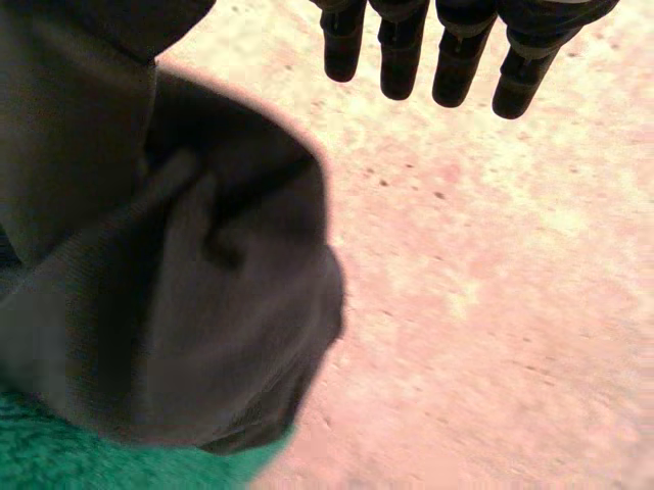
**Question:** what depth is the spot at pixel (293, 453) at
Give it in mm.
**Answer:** Depth: 556 mm.

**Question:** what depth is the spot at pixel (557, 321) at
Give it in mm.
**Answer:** Depth: 534 mm.

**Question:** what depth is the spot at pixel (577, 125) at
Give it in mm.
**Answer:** Depth: 513 mm.

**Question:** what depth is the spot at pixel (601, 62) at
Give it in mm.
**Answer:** Depth: 507 mm.

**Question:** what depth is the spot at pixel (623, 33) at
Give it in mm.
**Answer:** Depth: 504 mm.

